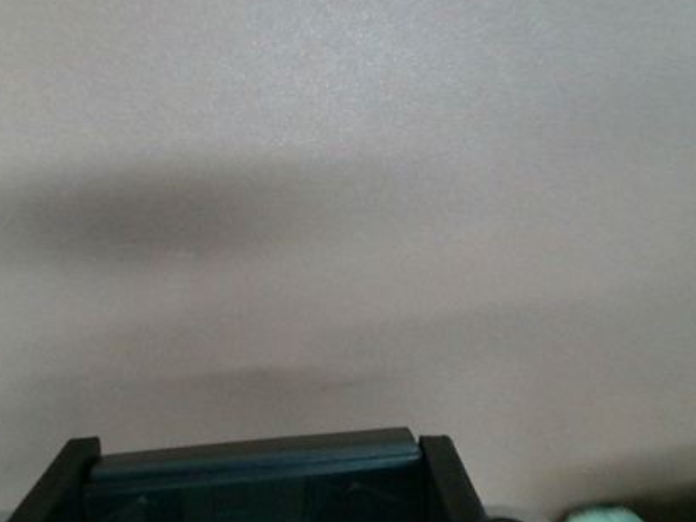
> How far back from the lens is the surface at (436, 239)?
~22.8 centimeters
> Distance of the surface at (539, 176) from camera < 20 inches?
Yes
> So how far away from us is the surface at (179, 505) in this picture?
~13.5 centimeters
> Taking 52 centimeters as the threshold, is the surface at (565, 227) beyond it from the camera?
No
